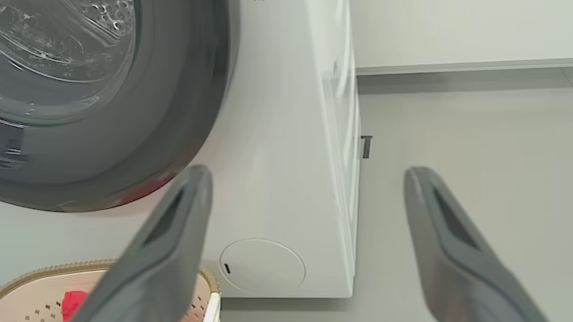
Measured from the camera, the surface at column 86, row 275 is 58 cm away.
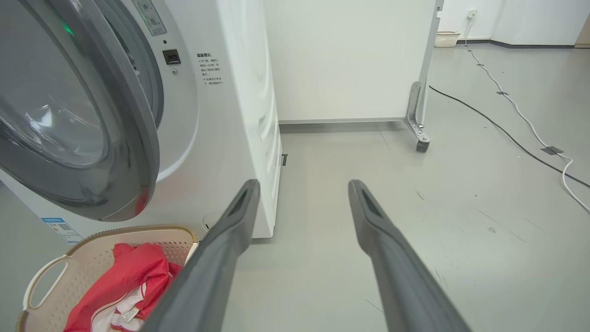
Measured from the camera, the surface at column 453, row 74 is 168 cm away.
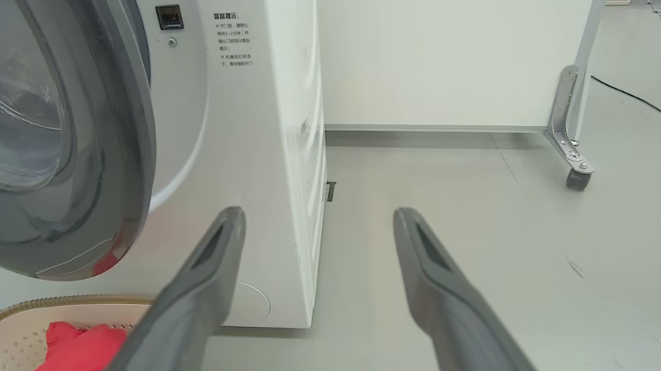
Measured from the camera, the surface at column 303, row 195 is 46 cm away.
